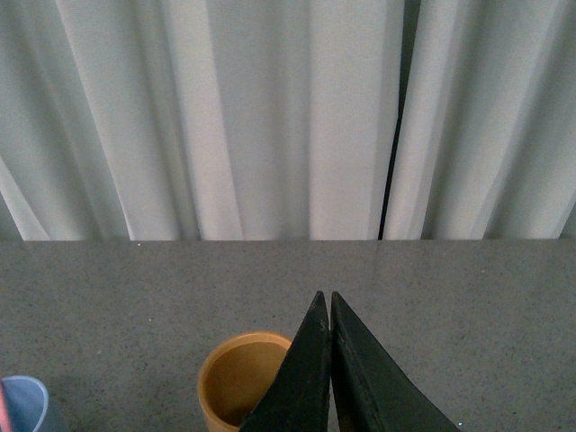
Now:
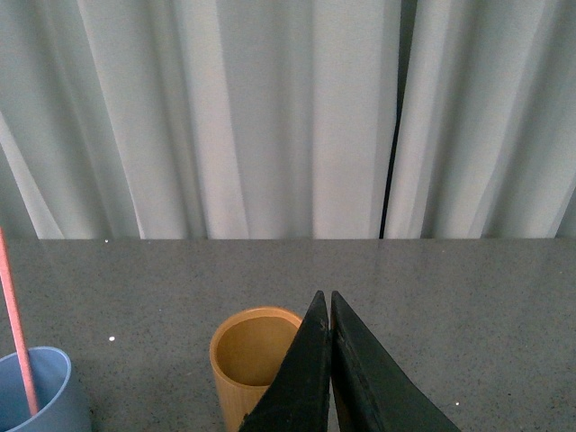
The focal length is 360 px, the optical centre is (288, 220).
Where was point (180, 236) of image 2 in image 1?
[171, 237]
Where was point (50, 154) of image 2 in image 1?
[32, 153]
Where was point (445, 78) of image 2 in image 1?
[450, 74]
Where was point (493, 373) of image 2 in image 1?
[497, 388]
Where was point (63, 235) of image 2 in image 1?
[49, 236]
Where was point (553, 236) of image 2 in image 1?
[557, 237]
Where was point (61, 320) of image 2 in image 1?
[46, 332]
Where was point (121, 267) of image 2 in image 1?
[109, 272]
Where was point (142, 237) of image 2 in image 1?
[132, 238]
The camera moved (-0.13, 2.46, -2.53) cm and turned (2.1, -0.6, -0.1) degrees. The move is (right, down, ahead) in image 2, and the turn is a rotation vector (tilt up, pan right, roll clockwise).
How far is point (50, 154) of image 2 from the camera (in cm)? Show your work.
Match in image 1: (32, 153)
Lens distortion: small
Corrected for the turn = (32, 153) rotated by (-2.1, 0.6, 0.1) degrees = (39, 167)
Shift in y = 167 - 154 = 13 px
Pixels from centre = 167 - 220 = -53 px
Depth = (focal length * move down - pixels from centre * move ahead) / shift = (360 * 2.46 - (-53) * (-2.53)) / 13 = (885.6 - 134.09) / 13 = 751.51 / 13 = 57.8 cm
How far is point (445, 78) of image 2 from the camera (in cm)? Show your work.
Match in image 1: (450, 74)
Lens distortion: small
Corrected for the turn = (450, 74) rotated by (-2.1, 0.6, 0.1) degrees = (452, 89)
Shift in y = 89 - 78 = 11 px
Pixels from centre = 89 - 220 = -131 px
Depth = (focal length * move down - pixels from centre * move ahead) / shift = (360 * 2.46 - (-131) * (-2.53)) / 11 = (885.6 - 331.43) / 11 = 554.17 / 11 = 50.4 cm
